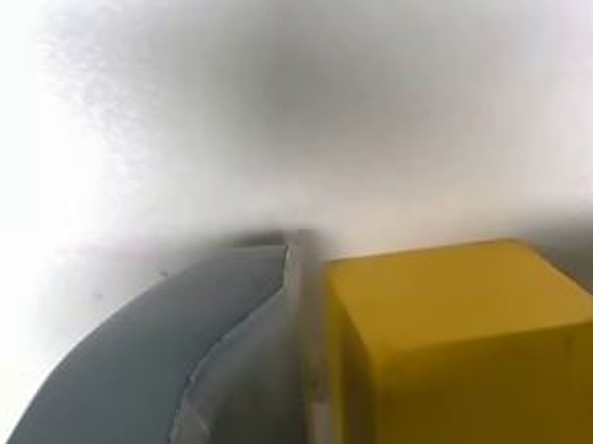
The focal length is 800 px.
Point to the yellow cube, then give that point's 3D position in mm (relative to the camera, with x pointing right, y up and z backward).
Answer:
[471,387], at (26, -25, -117)

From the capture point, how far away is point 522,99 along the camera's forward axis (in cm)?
14.8

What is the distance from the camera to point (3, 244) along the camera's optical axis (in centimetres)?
14.1

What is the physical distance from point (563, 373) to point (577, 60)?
0.059m

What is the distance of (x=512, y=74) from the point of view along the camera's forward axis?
0.480ft

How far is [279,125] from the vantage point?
14.3 centimetres

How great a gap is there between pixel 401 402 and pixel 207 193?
0.053m

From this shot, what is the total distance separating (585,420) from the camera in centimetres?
12.2

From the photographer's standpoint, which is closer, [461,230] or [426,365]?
[426,365]

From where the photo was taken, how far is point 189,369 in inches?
3.55

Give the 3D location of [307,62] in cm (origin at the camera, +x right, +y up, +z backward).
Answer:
(0.2, 2.7, -14.0)

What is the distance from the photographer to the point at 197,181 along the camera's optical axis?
14.3 centimetres

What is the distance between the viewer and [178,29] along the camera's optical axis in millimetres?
136

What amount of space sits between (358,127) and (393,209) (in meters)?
0.017

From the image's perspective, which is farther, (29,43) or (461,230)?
(461,230)

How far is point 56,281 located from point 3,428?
3.3 cm

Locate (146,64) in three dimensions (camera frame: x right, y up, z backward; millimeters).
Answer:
(-25, 26, -137)
